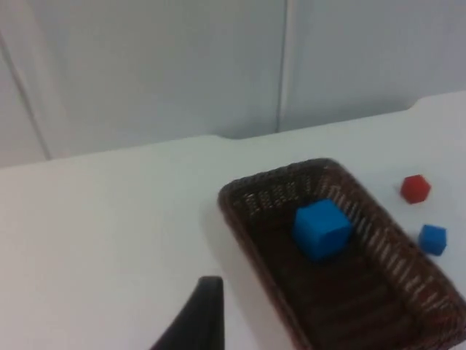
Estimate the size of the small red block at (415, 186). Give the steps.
Actual span ~ 4.1 cm
Edge pixels: (415, 175), (415, 203)
Span in the image = 203 - 175 = 28 px
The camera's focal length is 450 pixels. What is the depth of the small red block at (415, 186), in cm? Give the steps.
Depth = focal length * actual span / span in the image = 450 * 4.1 / 28 = 65.9 cm
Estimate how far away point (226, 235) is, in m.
0.620
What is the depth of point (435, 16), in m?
0.751
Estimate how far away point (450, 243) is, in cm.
61.6
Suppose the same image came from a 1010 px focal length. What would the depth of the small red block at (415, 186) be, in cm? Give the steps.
Depth = focal length * actual span / span in the image = 1010 * 4.1 / 28 = 147.9 cm
